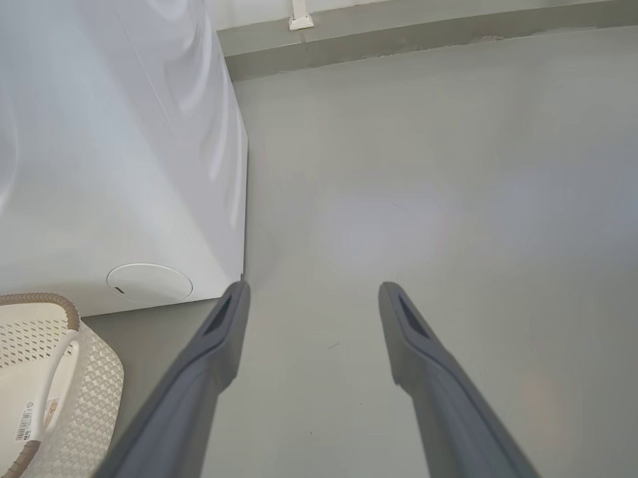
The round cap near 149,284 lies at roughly 16.7 inches from the camera.
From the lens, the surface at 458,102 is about 28.8 inches away.
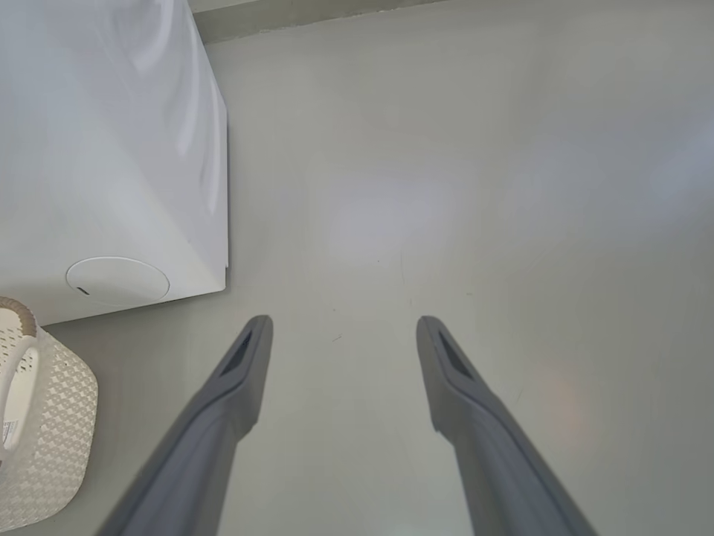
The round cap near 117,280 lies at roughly 15.7 inches from the camera.
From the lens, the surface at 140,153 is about 11.3 inches away.
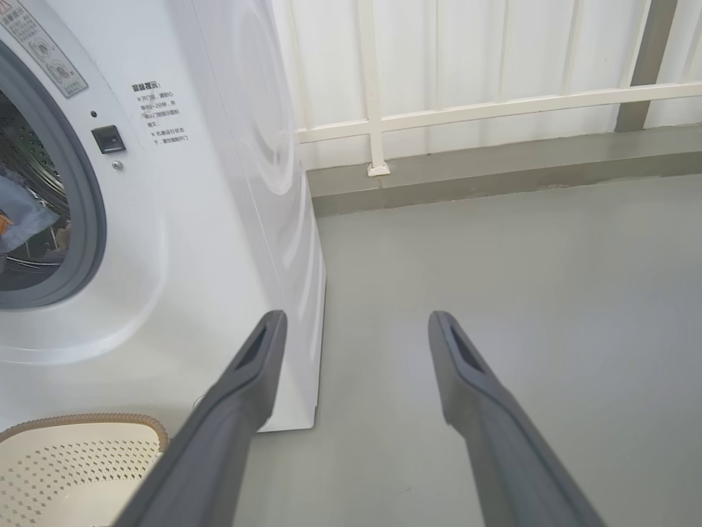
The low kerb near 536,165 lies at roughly 41.2 inches from the camera.
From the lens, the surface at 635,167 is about 40.3 inches away.
